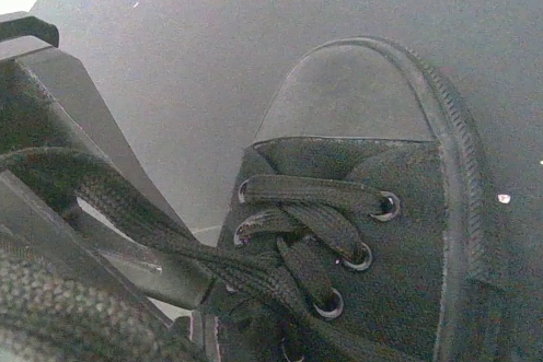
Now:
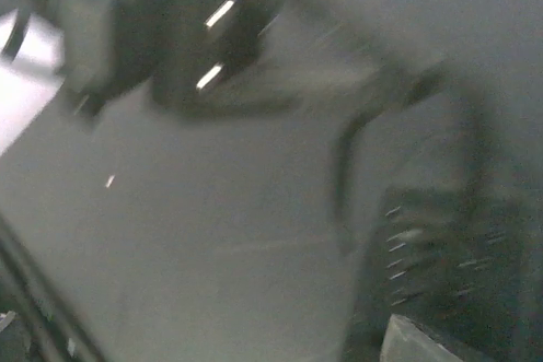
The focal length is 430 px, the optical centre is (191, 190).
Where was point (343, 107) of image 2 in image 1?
moved
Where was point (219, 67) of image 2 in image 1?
moved
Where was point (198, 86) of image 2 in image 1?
moved
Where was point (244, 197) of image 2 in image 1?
hidden
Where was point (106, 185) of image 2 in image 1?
out of view
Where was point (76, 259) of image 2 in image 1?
out of view
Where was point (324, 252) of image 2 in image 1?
hidden
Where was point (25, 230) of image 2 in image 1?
out of view
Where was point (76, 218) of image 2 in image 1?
out of view
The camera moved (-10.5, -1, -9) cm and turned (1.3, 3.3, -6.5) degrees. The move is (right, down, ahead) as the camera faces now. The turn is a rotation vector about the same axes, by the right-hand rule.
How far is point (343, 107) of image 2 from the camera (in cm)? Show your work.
Same point in image 1: it moved, so can't triangulate
Depth by eye ≈ 13.8 cm
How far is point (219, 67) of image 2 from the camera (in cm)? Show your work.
Same point in image 1: it moved, so can't triangulate
Depth by eye ≈ 14.3 cm
